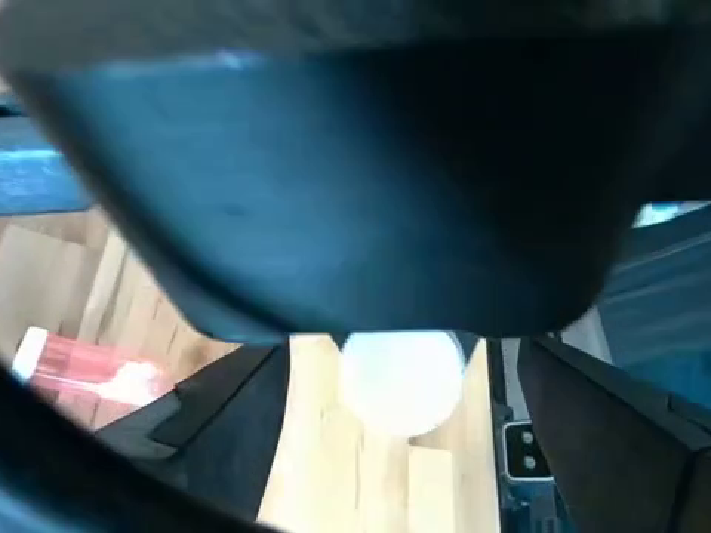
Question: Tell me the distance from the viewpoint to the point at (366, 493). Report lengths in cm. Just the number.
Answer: 30.8

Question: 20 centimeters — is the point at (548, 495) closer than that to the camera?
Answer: Nope.

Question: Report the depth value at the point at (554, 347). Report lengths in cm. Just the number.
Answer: 9.5

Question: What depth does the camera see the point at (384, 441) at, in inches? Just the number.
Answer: 13.0

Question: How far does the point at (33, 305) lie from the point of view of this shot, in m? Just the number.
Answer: 0.236

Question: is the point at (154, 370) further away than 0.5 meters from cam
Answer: Nope.

